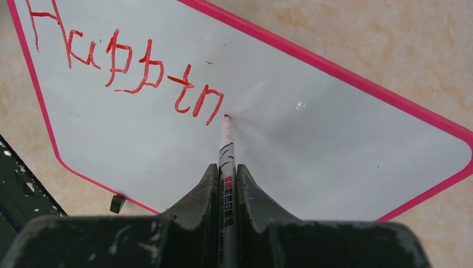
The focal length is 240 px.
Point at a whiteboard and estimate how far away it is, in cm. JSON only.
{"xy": [347, 152], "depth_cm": 17.7}
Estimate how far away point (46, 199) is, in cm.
35.5
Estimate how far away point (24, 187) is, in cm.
35.4
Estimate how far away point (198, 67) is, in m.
0.17
